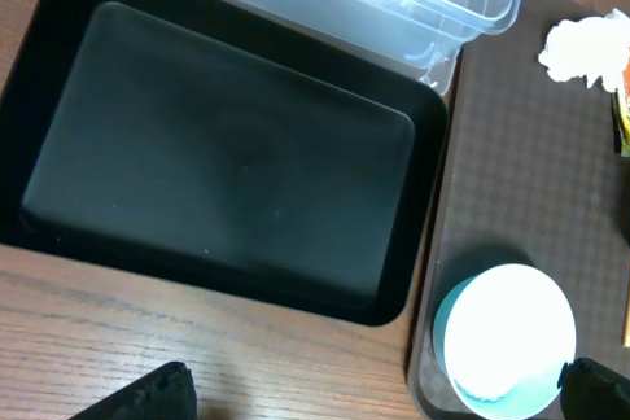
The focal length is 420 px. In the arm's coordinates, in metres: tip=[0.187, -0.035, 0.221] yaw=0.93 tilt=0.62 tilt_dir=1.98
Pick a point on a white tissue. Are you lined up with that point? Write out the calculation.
White tissue: at (586, 52)
Going straight down, the gripper lands at: (270, 302)
Error right in the picture ≈ 0.283 m
Error up in the picture ≈ 0.229 m
Picture right, in the arm's axes = (cos(yaw), sin(yaw)) = (cos(0.93), sin(0.93)) = (0.598, 0.802)
Picture up, in the arm's axes = (-sin(yaw), cos(yaw)) = (-0.802, 0.598)
Move = error right × picture right + error up × picture up = 0.283 × (0.598, 0.802) + 0.229 × (-0.802, 0.598) = (-0.014, 0.364) m
Target = tip + move = (0.187, -0.035) + (-0.014, 0.364) = (0.173, 0.329) m
Length of the move = √((-0.014)² + 0.364²) = 0.364 m
Lined up (within 0.02 m)? 0.364 ≥ 0.02, so no
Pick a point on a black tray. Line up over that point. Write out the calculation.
Black tray: at (209, 156)
Going straight down, the gripper lands at: (270, 302)
Error right in the picture ≈ -0.045 m
Error up in the picture ≈ 0.104 m
Picture right, in the arm's axes = (cos(yaw), sin(yaw)) = (cos(0.93), sin(0.93)) = (0.598, 0.802)
Picture up, in the arm's axes = (-sin(yaw), cos(yaw)) = (-0.802, 0.598)
Move = error right × picture right + error up × picture up = -0.045 × (0.598, 0.802) + 0.104 × (-0.802, 0.598) = (-0.110, 0.026) m
Target = tip + move = (0.187, -0.035) + (-0.110, 0.026) = (0.077, -0.009) m
Length of the move = √((-0.110)² + 0.026²) = 0.113 m
Lined up already (within 0.02 m)? 0.113 ≥ 0.02, so no
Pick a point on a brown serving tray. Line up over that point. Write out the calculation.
Brown serving tray: at (541, 195)
Going straight down, the gripper lands at: (270, 302)
Error right in the picture ≈ 0.246 m
Error up in the picture ≈ 0.093 m
Picture right, in the arm's axes = (cos(yaw), sin(yaw)) = (cos(0.93), sin(0.93)) = (0.598, 0.802)
Picture up, in the arm's axes = (-sin(yaw), cos(yaw)) = (-0.802, 0.598)
Move = error right × picture right + error up × picture up = 0.246 × (0.598, 0.802) + 0.093 × (-0.802, 0.598) = (0.073, 0.253) m
Target = tip + move = (0.187, -0.035) + (0.073, 0.253) = (0.260, 0.218) m
Length of the move = √(0.073² + 0.253²) = 0.263 m
Lined up already (within 0.02 m)? 0.263 ≥ 0.02, so no
